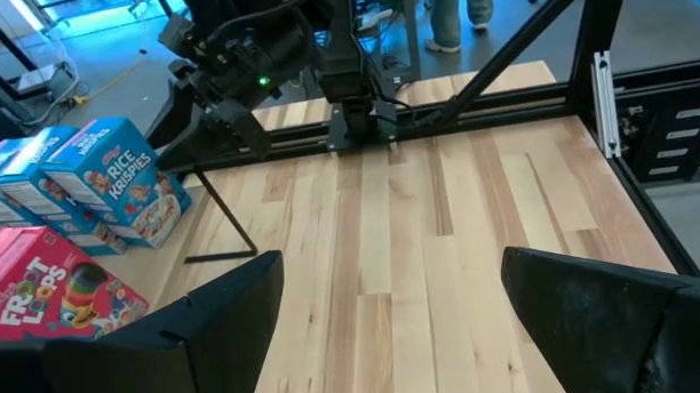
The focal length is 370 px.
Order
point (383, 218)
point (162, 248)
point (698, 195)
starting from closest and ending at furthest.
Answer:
1. point (162, 248)
2. point (383, 218)
3. point (698, 195)

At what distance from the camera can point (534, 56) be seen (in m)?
2.01

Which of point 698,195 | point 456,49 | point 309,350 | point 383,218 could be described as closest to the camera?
point 309,350

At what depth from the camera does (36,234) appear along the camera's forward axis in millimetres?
264

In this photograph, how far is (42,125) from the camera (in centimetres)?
290.8

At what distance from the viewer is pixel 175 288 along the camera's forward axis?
0.57 metres

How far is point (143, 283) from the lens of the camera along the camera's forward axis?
1.225 feet

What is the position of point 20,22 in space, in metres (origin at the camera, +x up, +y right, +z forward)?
(1.698, -3.212, 3.674)

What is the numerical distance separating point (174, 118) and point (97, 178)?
0.10m

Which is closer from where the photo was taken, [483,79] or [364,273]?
[364,273]

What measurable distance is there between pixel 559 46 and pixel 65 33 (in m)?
4.97

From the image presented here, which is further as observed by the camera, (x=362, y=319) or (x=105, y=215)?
(x=362, y=319)

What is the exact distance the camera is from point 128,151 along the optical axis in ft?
1.20

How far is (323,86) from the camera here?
57.0 centimetres

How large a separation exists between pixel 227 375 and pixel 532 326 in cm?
7.2

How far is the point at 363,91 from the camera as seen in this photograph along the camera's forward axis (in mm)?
595

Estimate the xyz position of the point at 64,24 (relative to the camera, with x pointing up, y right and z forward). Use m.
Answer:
(1.873, -3.104, 4.082)

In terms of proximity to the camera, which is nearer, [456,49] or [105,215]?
[105,215]

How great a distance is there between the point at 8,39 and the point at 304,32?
425.9 cm

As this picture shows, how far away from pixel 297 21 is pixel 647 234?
0.47 metres

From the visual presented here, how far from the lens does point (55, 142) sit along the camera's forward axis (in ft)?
1.15

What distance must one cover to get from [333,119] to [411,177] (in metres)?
0.22

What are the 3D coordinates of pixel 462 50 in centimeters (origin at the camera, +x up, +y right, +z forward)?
(93.2, 72.1, 235.7)
